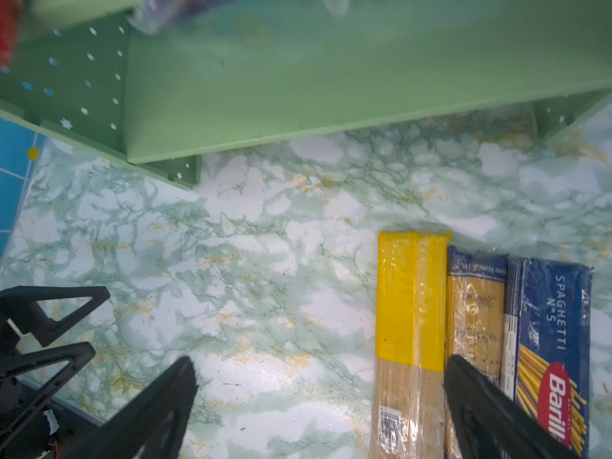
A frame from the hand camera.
The spot at 25,275 is at a depth of 47.3 centimetres.
The camera is separated from the spot at 512,21 by 22.7 centimetres.
The estimated depth of the spot at 564,438 from the camera is 23.8 centimetres.
The direct distance between the spot at 512,21 and the spot at 455,58 works out to 5.8 centimetres.
A string stretched from the spot at 555,85 to the spot at 241,151 would measure 37.2 centimetres.
The spot at 241,151 is at a depth of 41.1 centimetres.
